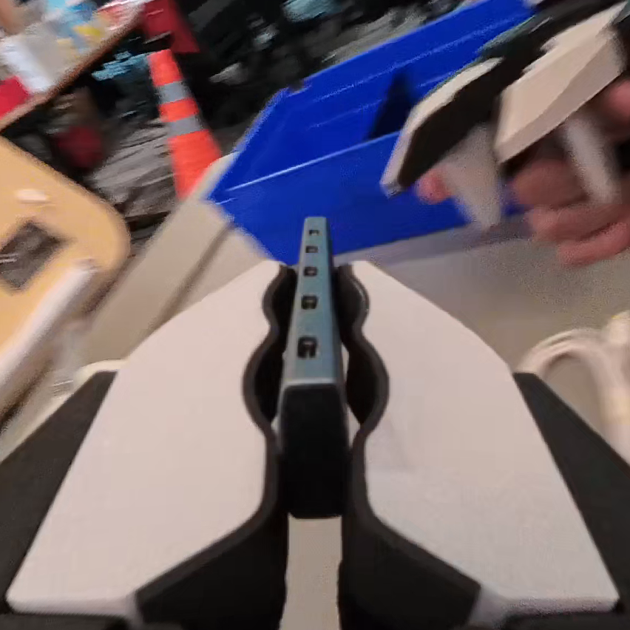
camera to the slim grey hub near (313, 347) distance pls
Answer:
0.093 m, roughly.
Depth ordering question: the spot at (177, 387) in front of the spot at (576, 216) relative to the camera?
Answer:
yes
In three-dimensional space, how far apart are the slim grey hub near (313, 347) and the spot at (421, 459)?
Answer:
About 0.025 m.
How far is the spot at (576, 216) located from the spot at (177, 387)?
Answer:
Approximately 0.238 m.
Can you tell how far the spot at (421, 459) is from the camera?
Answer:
I'd say 0.079 m.
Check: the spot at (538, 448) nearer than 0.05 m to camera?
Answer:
no
